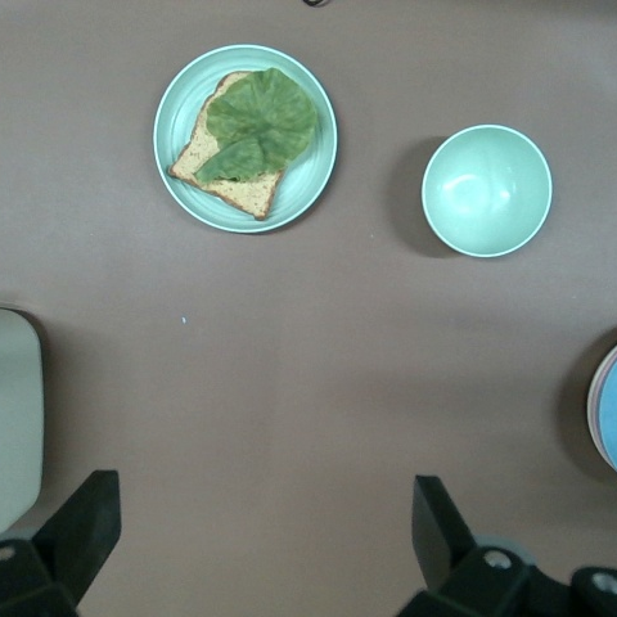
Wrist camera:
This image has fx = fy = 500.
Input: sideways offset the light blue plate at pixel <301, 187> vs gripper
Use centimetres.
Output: right 1.3 cm
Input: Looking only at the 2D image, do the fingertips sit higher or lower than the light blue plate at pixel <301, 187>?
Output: lower
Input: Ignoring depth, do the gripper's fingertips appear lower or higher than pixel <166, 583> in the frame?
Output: higher
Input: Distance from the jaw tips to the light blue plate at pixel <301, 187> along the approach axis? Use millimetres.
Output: 411 mm
